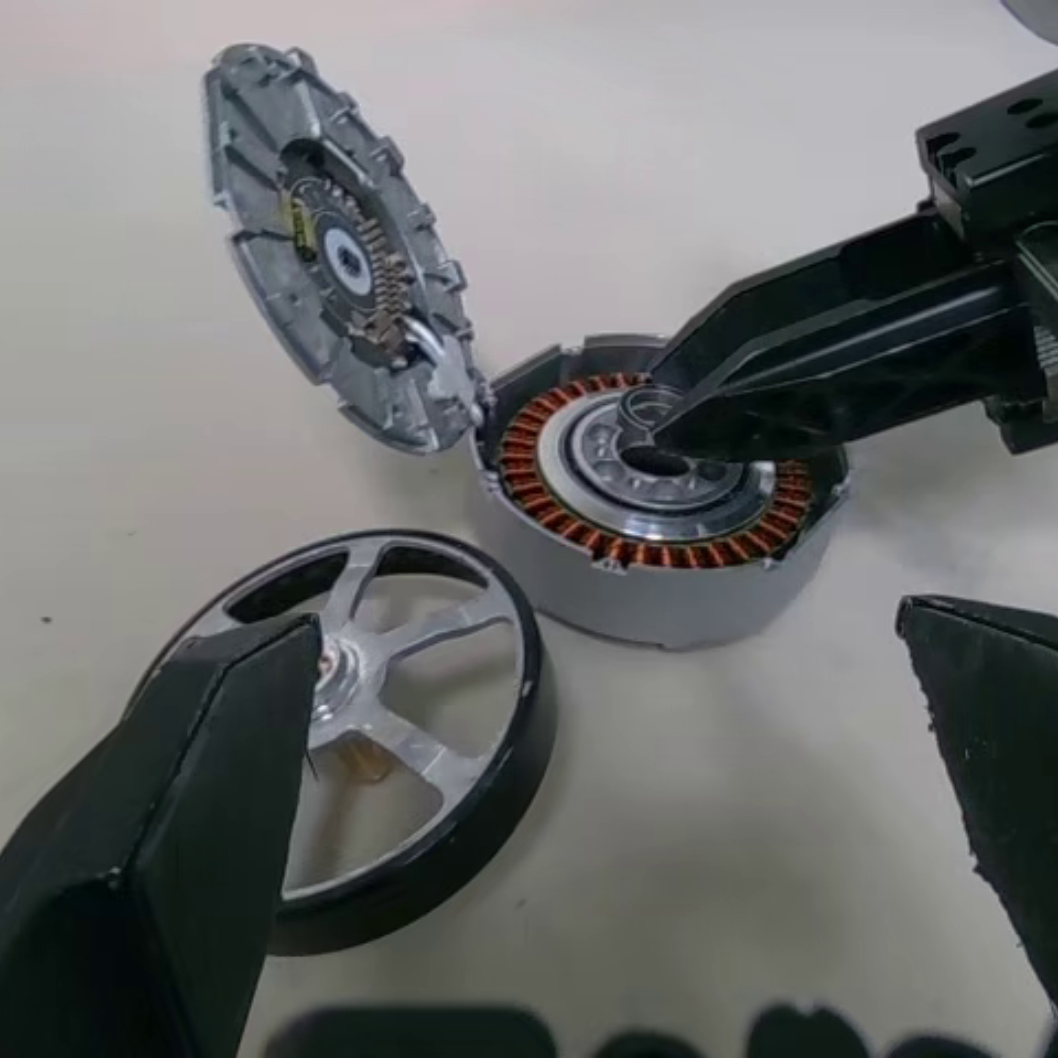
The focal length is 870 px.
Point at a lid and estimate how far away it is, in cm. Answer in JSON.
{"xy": [349, 274], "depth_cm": 18.3}
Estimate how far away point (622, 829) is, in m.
0.166
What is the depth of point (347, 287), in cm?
18.1
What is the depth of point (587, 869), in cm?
16.0
